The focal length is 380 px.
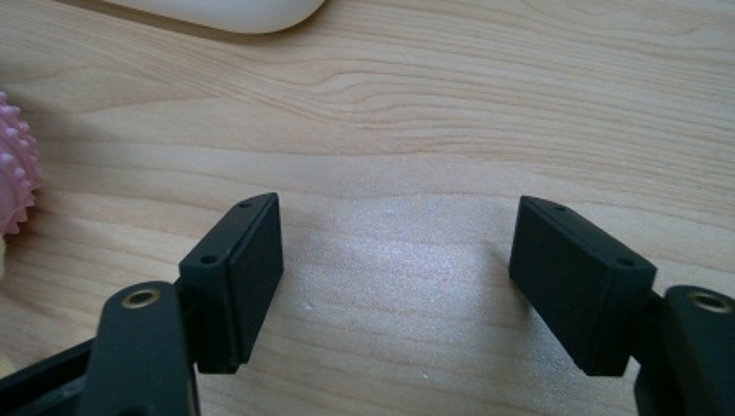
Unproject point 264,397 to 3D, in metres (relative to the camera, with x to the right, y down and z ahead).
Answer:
(-0.024, 0.045, 0.089)

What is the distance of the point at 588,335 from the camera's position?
6.7 centimetres

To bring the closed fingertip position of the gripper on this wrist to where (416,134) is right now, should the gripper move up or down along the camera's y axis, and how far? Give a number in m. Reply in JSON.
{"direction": "up", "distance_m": 0.031}

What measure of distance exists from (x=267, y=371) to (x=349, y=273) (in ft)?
0.105

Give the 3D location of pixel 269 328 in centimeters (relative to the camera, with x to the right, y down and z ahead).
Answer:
(-2.5, 3.1, 9.7)

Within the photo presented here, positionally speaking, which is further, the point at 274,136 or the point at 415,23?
the point at 415,23

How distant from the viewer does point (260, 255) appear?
7.7cm

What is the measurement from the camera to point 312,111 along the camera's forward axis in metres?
0.132

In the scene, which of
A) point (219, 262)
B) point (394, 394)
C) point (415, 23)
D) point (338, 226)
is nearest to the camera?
point (219, 262)

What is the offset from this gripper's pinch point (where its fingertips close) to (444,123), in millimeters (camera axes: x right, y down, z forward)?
(18, -36, 18)

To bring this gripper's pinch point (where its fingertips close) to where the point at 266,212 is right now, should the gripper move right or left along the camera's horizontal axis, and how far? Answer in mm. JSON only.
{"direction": "left", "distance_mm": 31}

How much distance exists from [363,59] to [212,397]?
122 mm

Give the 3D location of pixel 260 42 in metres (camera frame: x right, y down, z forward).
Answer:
(-0.042, -0.066, 0.150)

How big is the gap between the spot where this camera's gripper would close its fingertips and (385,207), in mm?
8

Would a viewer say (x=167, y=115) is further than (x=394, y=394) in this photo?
Yes

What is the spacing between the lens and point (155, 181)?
0.118 metres

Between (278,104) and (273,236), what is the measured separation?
6.6 cm

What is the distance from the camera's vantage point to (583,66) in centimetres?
14.5

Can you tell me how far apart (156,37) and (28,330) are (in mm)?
114

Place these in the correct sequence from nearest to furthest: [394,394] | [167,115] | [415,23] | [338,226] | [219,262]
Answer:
[219,262] < [394,394] < [338,226] < [167,115] < [415,23]

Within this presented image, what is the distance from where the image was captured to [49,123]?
129mm

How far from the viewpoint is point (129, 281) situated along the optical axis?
0.336 ft

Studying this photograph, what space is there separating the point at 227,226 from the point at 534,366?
80 millimetres

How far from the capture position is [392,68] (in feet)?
0.470

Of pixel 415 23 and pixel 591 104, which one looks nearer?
pixel 591 104

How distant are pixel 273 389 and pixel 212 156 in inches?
2.91

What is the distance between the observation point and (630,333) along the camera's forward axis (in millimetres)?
65
